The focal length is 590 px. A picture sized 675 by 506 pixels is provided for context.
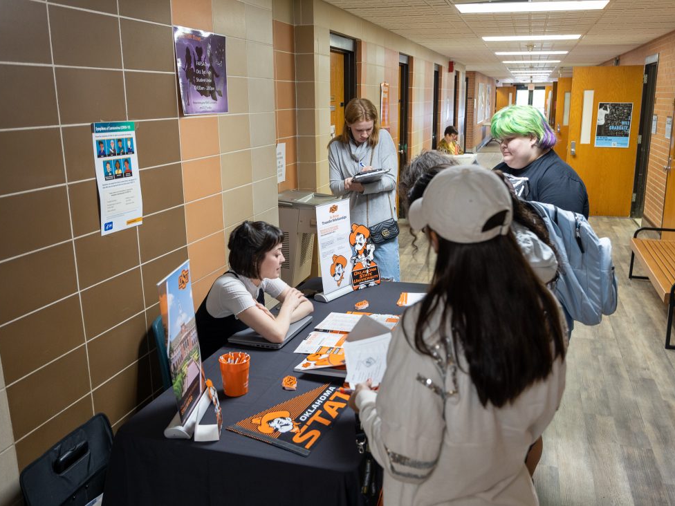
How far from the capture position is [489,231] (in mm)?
1116

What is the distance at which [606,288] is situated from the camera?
7.42ft

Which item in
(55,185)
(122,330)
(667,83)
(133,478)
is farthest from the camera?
(667,83)

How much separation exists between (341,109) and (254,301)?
3.93m

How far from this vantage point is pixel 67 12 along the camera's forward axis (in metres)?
2.13

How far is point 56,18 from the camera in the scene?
2.08m

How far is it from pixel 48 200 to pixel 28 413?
75 cm

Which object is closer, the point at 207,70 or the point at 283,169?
the point at 207,70

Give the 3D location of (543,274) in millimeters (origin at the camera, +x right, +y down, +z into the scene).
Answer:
(635, 65, 1822)

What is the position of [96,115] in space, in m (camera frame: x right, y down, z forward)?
(-0.95, -0.54, 2.31)

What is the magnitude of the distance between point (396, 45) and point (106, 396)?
621 cm

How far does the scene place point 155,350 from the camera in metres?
2.86

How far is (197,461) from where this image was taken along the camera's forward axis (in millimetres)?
1668

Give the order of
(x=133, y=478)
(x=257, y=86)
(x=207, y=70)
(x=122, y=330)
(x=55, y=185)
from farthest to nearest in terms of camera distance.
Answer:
1. (x=257, y=86)
2. (x=207, y=70)
3. (x=122, y=330)
4. (x=55, y=185)
5. (x=133, y=478)

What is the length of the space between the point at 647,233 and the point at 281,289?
633cm

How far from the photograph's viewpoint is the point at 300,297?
266cm

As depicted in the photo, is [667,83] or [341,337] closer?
[341,337]

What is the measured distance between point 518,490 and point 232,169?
8.71 ft

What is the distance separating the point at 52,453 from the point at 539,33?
7056 mm

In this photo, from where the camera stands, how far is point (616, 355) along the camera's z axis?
4.11 m

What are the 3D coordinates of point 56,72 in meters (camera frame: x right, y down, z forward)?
(-1.00, -0.64, 2.09)

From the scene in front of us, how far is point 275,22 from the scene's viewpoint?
444cm

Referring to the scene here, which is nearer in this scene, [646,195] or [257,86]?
[257,86]
